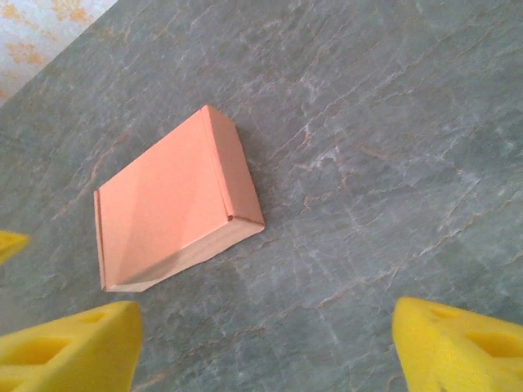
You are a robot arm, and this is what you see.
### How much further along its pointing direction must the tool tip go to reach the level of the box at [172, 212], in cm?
Approximately 14.7 cm

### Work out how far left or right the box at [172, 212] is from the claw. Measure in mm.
Left by 72 mm

